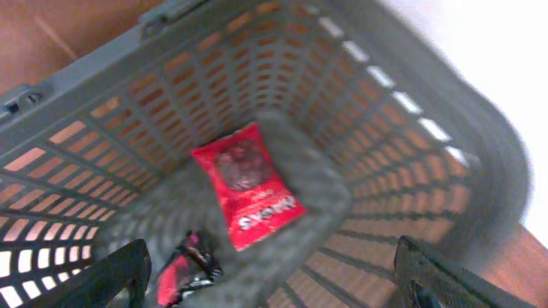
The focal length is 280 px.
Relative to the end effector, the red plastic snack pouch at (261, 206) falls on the left.
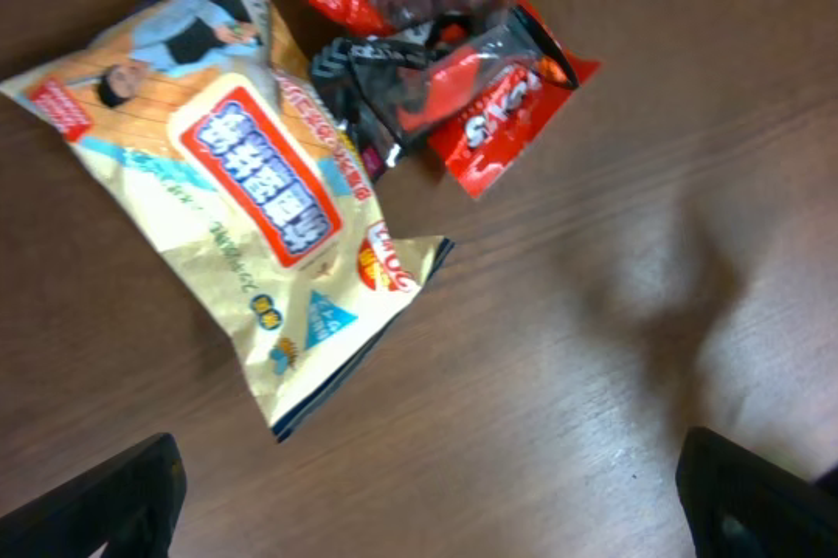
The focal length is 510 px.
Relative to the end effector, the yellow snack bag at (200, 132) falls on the left.
